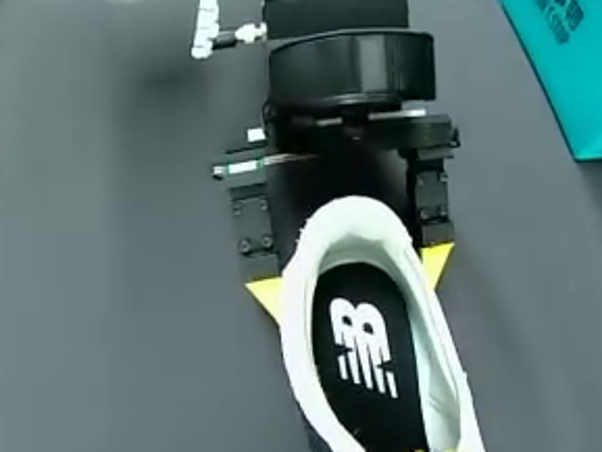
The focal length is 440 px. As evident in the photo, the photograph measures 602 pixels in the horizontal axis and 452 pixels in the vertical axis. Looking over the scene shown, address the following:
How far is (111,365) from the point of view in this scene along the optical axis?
0.958ft

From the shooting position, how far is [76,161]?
35.4cm

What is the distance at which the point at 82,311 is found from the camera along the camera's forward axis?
1.012 feet

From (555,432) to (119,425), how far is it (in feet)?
1.021

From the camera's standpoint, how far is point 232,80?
0.356m

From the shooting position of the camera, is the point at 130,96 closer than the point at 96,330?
No

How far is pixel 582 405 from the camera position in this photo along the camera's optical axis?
23.7 cm

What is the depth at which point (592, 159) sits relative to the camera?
0.969ft

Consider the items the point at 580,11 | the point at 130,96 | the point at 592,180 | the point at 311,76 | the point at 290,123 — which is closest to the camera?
the point at 311,76

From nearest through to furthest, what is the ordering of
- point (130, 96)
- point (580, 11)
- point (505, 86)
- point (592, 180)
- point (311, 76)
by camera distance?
point (311, 76) → point (580, 11) → point (592, 180) → point (505, 86) → point (130, 96)

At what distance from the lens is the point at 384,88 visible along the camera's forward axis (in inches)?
6.06

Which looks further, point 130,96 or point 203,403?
point 130,96

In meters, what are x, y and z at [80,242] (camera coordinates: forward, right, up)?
(0.327, -0.184, -0.006)

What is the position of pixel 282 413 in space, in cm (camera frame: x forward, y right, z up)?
(26.6, -1.7, -11.8)

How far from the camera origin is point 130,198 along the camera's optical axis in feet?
1.090

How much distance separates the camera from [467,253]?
0.931ft

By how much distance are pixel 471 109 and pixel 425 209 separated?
0.133 meters

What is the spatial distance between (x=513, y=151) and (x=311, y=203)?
172 millimetres

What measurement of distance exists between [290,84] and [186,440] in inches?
9.17

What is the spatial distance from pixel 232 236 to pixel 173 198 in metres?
0.059

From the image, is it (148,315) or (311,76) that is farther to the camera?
(148,315)

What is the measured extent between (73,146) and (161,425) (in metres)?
0.249

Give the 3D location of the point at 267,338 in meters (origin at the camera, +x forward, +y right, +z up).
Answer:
(0.283, -0.024, -0.072)
